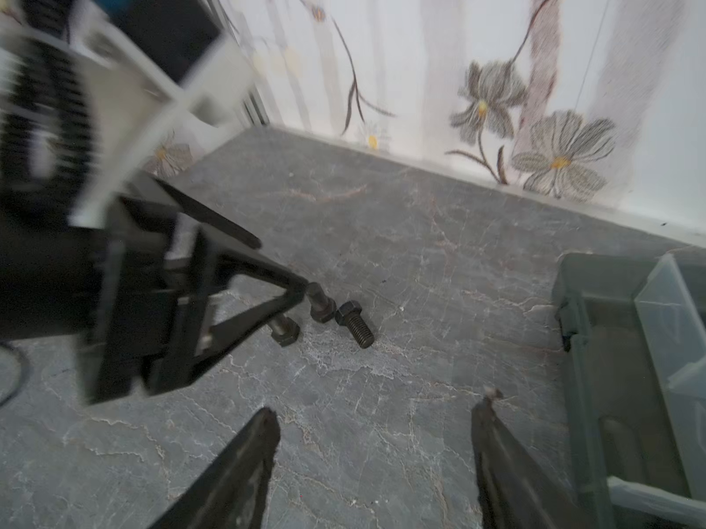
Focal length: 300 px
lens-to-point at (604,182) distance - 31.8 cm
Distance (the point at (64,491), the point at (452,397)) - 32.7 cm
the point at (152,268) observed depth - 11.2 cm
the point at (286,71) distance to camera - 54.3 cm
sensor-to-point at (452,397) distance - 23.5 cm
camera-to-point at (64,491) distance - 26.8 cm
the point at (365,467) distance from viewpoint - 22.3 cm
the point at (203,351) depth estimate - 14.5 cm
